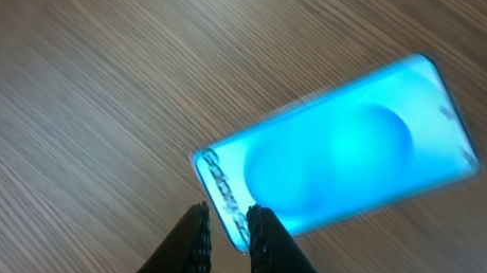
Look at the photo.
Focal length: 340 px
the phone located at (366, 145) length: 5.8 inches.
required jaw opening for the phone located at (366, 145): 2.8 inches.
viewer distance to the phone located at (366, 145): 7.5 inches.
